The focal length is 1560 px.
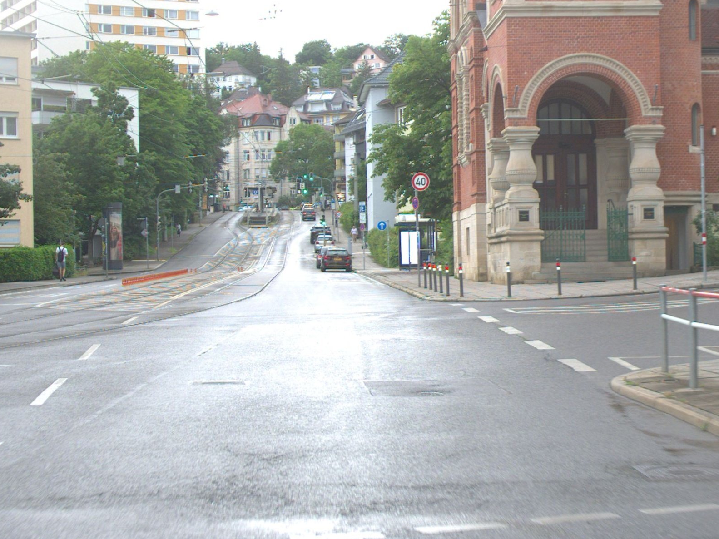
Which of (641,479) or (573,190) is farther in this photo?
(573,190)

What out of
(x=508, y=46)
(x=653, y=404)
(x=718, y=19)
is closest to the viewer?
(x=653, y=404)

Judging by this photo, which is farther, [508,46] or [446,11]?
[446,11]

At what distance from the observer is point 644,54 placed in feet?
147

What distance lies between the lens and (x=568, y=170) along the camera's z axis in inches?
1936

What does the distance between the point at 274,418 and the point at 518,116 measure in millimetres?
35751

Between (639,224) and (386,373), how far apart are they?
28.1 meters

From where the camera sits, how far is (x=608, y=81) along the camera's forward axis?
48.2 metres

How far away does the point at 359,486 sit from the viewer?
387 inches

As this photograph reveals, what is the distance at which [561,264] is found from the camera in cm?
4485

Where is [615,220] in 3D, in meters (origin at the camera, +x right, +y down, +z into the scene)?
(8.07, -1.54, 49.00)

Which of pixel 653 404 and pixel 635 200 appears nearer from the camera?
pixel 653 404

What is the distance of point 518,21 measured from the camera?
4507cm

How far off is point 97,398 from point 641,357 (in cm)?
746

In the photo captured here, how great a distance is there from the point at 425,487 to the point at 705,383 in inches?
234

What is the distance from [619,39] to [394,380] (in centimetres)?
2971

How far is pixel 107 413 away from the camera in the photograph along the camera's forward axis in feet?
45.2

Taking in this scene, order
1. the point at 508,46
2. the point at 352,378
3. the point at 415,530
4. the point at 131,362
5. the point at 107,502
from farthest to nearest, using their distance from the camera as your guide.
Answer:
1. the point at 508,46
2. the point at 131,362
3. the point at 352,378
4. the point at 107,502
5. the point at 415,530

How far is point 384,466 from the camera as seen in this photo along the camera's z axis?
420 inches

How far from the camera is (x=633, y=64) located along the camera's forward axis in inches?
1767

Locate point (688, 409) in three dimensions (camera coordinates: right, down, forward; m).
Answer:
(2.90, 1.23, 13.69)

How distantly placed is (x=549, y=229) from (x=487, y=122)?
1024 cm

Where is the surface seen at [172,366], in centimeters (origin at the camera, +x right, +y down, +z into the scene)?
(-222, 115, 1856)
